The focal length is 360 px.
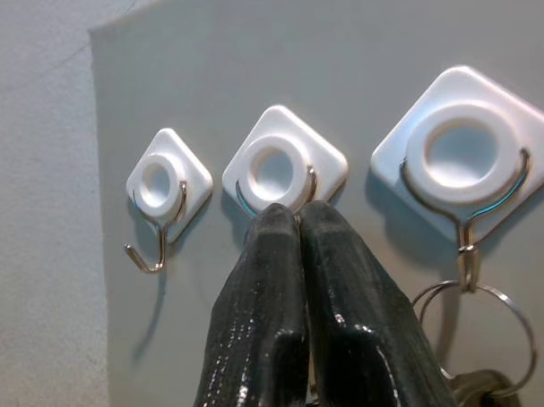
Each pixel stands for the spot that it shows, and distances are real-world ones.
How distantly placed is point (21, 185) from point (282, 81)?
0.221 metres

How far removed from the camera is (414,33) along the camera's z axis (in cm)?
12.4

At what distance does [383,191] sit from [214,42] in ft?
0.346

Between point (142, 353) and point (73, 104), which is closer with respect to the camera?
point (142, 353)

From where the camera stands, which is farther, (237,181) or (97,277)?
(97,277)

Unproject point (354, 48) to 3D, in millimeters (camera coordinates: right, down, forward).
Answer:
(31, -58, 135)

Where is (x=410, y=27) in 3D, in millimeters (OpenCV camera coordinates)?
(48, -61, 124)

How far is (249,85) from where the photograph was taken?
16.0 cm

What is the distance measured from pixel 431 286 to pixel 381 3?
0.329 ft

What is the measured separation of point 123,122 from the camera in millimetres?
204

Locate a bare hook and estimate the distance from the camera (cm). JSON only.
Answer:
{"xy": [163, 194], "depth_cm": 18.0}

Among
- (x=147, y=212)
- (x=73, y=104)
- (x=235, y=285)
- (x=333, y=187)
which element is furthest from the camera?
(x=73, y=104)

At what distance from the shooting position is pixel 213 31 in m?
0.169

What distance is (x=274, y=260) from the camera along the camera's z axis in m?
0.069

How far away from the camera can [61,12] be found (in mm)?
234

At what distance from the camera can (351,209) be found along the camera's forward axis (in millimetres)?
135

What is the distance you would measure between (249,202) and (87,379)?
161 mm

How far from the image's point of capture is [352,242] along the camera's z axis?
0.246ft
